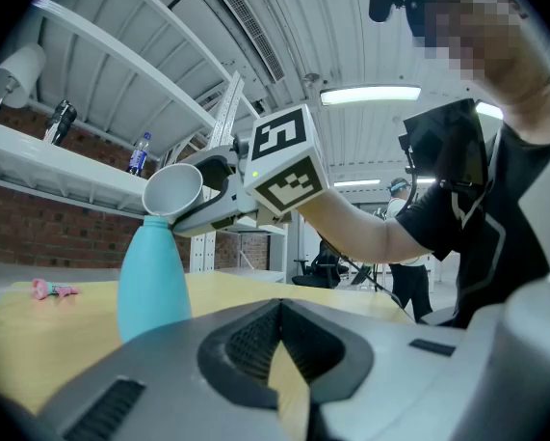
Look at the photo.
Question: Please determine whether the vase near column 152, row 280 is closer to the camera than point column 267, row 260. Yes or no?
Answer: yes

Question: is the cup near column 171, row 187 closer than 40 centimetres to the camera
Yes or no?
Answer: yes

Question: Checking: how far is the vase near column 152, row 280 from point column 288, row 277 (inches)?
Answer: I'd say 90.2 inches.

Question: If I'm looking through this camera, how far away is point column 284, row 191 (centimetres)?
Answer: Maybe 13.7 centimetres.

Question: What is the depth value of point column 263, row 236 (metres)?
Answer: 2.366 metres.

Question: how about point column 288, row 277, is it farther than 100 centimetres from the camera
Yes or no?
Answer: yes

